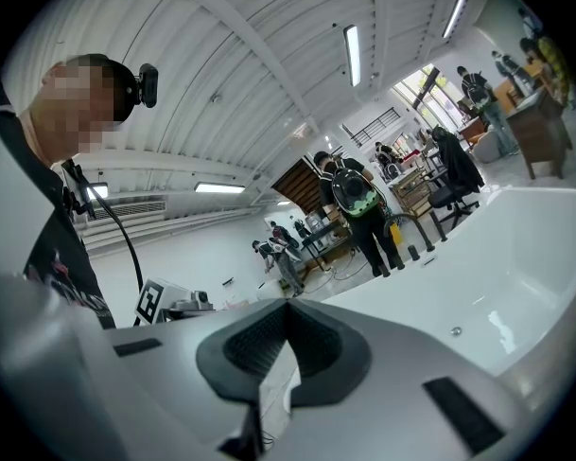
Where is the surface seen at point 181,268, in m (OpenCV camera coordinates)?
(-1.941, 0.693, 2.207)

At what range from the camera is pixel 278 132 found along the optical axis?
2.272m

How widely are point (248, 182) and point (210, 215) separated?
3.543 feet

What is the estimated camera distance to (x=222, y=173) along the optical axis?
7.273 ft

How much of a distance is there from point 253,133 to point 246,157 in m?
0.512

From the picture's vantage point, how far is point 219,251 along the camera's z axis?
2999 millimetres

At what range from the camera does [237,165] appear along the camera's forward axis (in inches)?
97.00

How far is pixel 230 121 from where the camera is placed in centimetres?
153.8

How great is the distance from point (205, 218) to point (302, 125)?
2.640 meters

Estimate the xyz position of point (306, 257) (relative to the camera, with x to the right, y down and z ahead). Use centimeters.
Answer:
(45.1, 63.2, 336.7)

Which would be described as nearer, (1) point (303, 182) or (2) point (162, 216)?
(2) point (162, 216)

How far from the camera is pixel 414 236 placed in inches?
66.09

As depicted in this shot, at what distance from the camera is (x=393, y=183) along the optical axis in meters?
2.174

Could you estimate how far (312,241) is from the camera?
3.014 meters

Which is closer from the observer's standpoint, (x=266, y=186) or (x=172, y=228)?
(x=172, y=228)

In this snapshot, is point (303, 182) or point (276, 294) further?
point (303, 182)

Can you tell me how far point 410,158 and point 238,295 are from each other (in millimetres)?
5241
